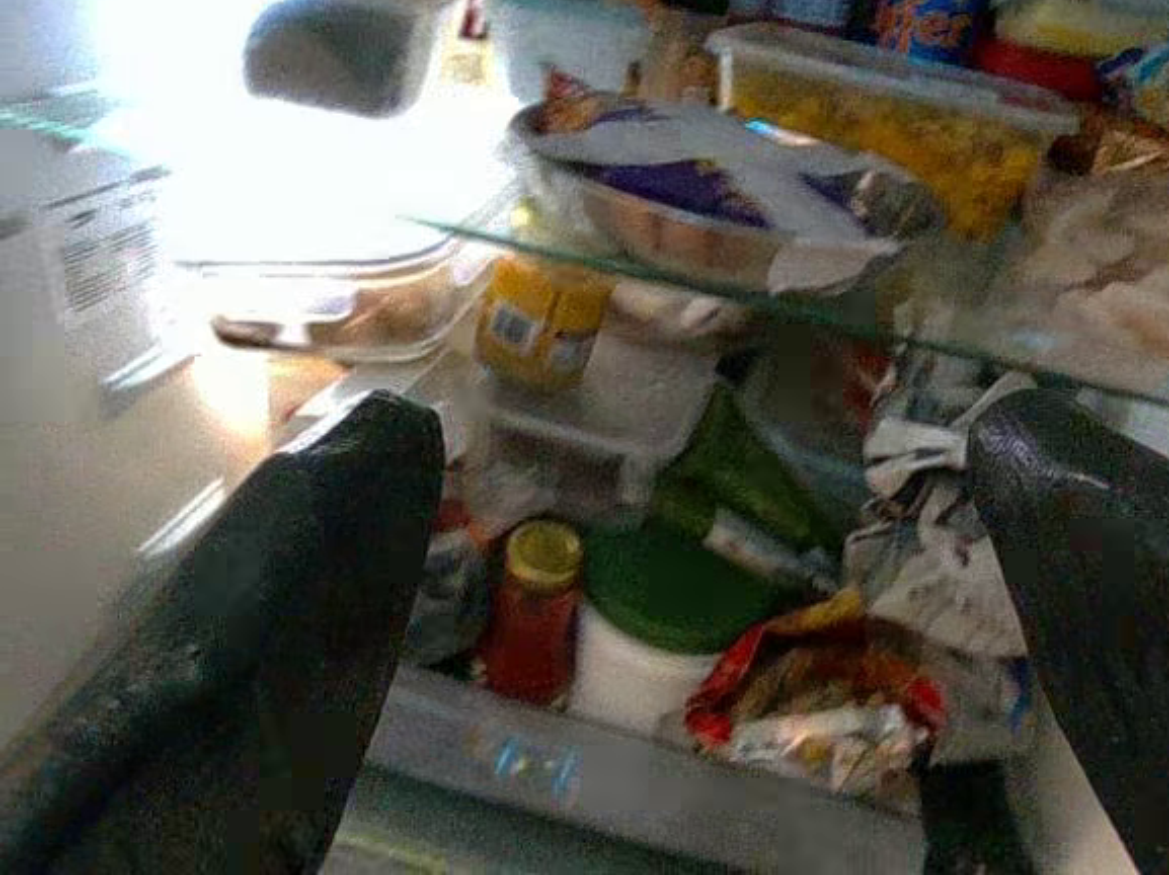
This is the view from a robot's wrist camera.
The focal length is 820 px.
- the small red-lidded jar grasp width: 43 mm
